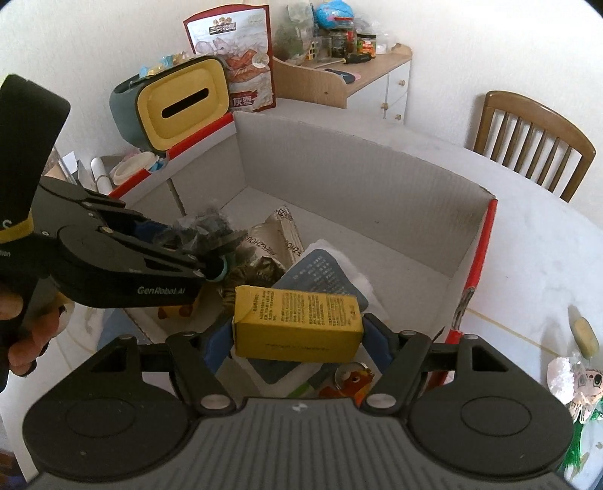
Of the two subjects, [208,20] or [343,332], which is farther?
[208,20]

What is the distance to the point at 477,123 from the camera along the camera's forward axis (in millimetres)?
835

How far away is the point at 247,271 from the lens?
0.701ft

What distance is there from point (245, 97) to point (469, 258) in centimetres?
48.6

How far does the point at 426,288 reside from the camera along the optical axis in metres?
0.25

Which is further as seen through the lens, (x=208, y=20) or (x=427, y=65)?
(x=427, y=65)

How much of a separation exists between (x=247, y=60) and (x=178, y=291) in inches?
18.67

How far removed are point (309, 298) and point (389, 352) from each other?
0.178 ft

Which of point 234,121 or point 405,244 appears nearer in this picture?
point 405,244

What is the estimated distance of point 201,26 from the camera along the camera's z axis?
379 mm

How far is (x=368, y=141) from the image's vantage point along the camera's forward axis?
0.718ft

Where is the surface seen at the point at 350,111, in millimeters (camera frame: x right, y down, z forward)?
(102, -275, 499)

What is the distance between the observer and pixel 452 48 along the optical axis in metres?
0.69

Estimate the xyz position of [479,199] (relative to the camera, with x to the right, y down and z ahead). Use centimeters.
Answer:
(13.7, -3.9, 17.9)

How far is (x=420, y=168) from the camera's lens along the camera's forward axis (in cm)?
20.1

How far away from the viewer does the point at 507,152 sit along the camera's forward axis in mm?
746

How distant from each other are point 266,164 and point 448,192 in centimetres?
19.7

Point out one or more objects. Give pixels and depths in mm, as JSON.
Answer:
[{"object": "yellow carton", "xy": [298, 320], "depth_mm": 128}]
